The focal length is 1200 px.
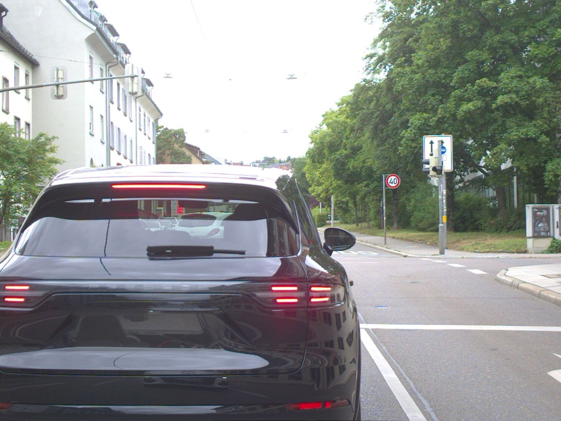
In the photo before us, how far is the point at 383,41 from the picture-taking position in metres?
60.7

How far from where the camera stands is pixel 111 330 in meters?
5.34

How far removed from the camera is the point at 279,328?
539cm

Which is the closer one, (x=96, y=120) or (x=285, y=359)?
(x=285, y=359)

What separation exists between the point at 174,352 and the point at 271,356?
0.45 metres

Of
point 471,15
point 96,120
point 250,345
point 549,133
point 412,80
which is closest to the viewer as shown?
point 250,345

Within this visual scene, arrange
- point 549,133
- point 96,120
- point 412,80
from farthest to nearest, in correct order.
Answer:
point 96,120 → point 412,80 → point 549,133

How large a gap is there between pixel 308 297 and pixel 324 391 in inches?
16.6

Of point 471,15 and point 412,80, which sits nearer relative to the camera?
point 471,15

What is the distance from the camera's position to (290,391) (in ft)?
17.4

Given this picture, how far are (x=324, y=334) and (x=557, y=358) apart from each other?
6.67 meters

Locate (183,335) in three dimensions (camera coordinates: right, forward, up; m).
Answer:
(-0.43, 5.30, -0.55)

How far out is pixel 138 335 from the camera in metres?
5.27

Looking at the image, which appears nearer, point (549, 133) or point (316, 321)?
point (316, 321)

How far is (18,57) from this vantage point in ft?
203

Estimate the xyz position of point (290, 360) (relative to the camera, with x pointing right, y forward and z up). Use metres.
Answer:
(0.04, 5.33, -0.66)

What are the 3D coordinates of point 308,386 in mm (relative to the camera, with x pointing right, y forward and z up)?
(126, 5455, -793)

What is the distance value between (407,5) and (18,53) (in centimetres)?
2405

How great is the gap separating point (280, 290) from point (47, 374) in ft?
3.61

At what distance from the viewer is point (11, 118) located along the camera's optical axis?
6070cm

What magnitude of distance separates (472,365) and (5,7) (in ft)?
185

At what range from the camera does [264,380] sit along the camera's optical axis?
18.1 feet

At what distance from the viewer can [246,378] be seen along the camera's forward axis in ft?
17.4
